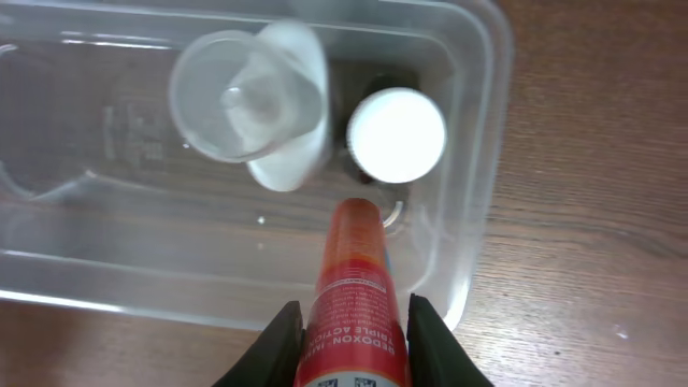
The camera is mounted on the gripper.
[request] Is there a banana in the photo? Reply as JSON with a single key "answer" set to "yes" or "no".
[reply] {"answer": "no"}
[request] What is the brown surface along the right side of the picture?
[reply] A wooden tabletop
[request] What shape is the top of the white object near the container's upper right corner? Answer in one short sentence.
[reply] It is round.
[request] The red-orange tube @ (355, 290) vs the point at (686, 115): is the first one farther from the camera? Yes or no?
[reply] No.
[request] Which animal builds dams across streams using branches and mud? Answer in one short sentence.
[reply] Beavers build dams from branches and mud.
